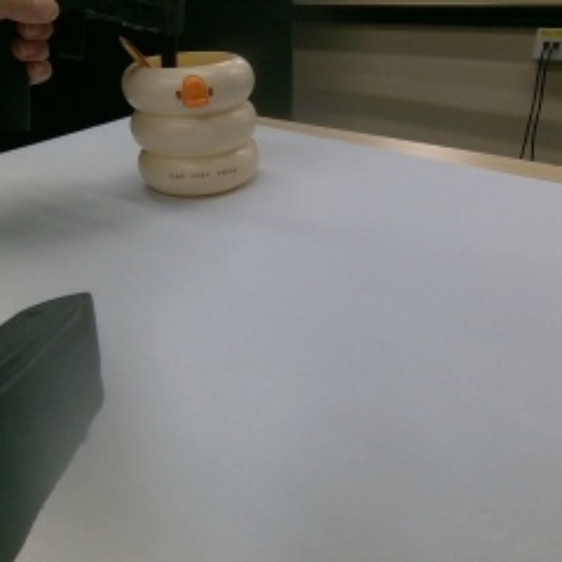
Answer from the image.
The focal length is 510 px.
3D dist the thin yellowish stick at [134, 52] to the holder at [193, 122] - 6.3 centimetres
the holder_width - 9.7 centimetres
